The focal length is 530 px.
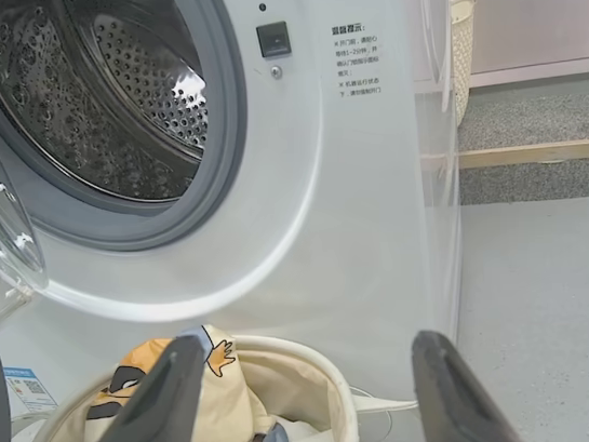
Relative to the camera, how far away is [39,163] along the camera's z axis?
1.948ft

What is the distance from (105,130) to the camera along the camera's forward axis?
0.806 metres

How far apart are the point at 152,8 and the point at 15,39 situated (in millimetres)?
190

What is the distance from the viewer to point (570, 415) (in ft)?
2.016

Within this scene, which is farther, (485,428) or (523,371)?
(523,371)

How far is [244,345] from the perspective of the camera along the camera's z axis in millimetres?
542

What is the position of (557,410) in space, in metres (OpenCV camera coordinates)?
(0.319, 0.230, 0.627)

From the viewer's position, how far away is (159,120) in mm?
850

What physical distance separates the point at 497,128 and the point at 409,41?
843mm

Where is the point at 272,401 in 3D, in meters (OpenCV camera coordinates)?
(-0.024, 0.193, 0.560)

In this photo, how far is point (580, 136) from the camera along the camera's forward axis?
3.328ft

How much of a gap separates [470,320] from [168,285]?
0.470 meters

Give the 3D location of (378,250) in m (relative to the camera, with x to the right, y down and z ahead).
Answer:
(0.070, 0.025, 0.449)

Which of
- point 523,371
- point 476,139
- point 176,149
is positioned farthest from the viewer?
point 476,139

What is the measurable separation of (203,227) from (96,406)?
19.1 centimetres

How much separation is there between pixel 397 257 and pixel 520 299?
46.6 centimetres

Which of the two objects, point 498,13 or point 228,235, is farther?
point 498,13

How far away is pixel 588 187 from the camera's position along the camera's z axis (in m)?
1.027

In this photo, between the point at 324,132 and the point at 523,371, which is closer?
the point at 324,132

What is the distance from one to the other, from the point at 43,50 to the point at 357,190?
542mm

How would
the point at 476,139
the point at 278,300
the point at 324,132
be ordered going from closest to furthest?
the point at 324,132
the point at 278,300
the point at 476,139

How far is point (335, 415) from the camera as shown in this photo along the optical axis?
0.472m

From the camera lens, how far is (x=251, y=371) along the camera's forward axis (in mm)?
553
